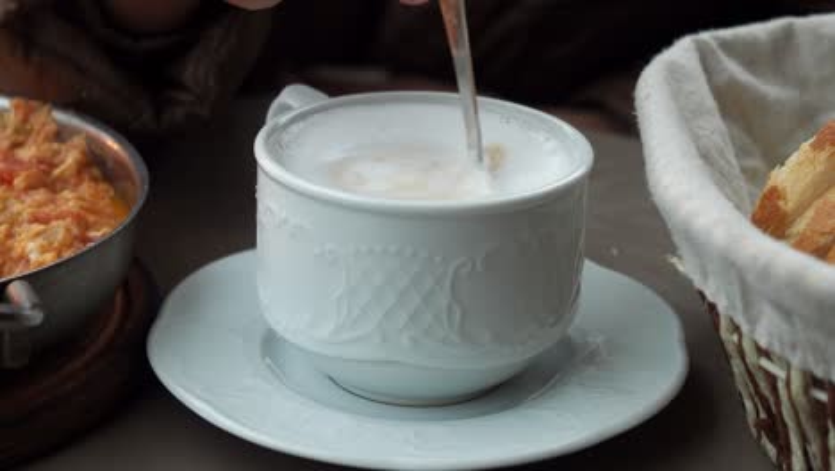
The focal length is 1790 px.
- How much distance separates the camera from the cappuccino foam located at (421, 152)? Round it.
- 51cm
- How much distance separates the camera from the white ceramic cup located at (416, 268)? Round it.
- 46cm
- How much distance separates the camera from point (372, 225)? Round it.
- 46cm
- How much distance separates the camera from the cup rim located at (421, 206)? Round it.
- 46cm
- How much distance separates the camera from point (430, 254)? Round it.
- 46cm
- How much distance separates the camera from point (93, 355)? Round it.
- 50cm
